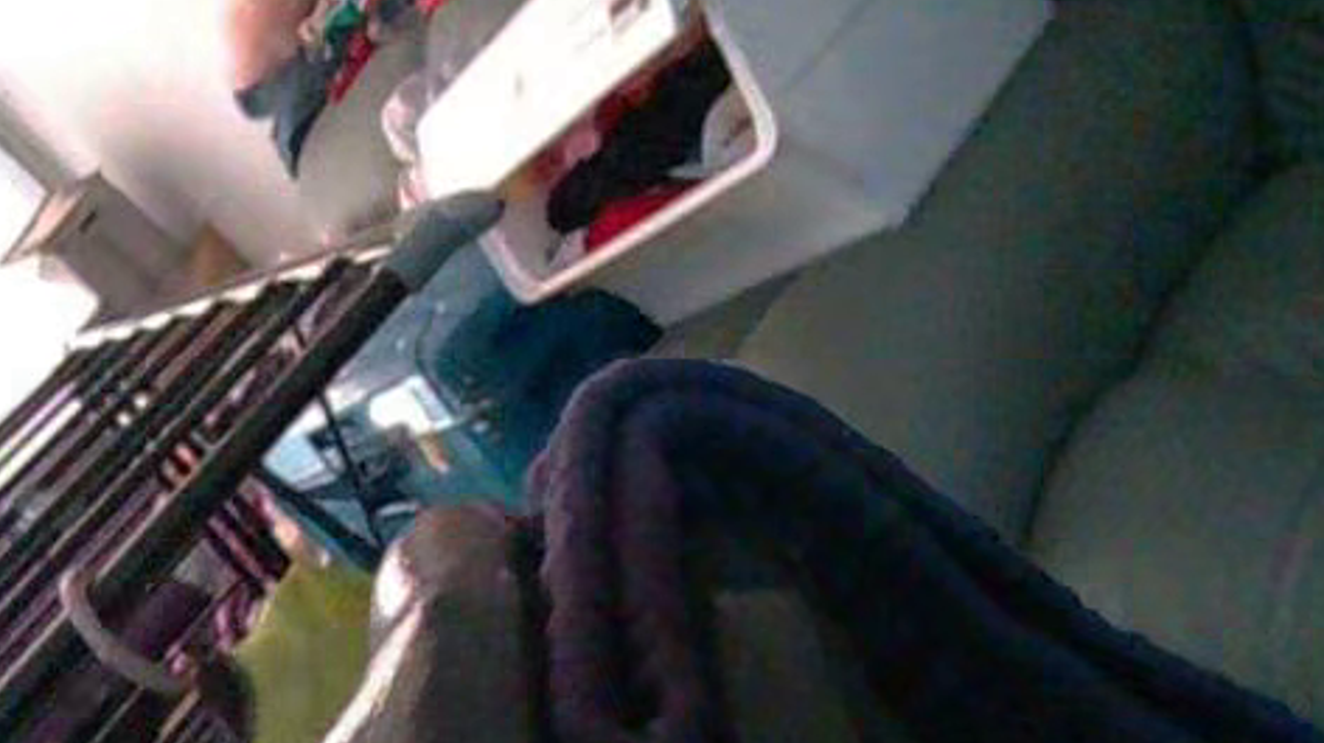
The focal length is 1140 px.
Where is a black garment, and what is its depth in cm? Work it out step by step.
Pixel: (652, 141)
Opposite edges: (617, 121), (669, 172)
Span in pixels = √((669 - 617)² + (172 - 121)²) = 73 px
True span ≈ 5.8 cm
Depth = focal length · true span / span in pixels = 1140 · 5.8 / 73 = 90.6 cm
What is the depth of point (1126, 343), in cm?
73.3
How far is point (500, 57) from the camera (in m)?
0.849
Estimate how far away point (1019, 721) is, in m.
0.090
